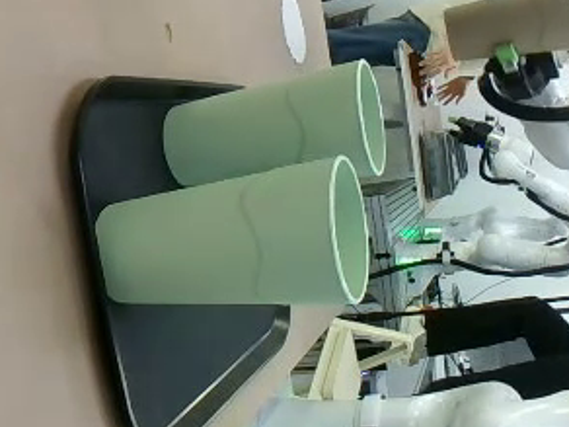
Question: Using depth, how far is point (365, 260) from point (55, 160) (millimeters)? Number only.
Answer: 197

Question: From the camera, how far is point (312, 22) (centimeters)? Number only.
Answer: 111.6

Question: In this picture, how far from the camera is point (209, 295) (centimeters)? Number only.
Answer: 40.4

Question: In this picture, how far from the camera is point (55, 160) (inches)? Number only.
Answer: 15.8

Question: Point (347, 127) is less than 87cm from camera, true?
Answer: Yes.

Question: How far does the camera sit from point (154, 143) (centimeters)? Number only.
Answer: 50.4

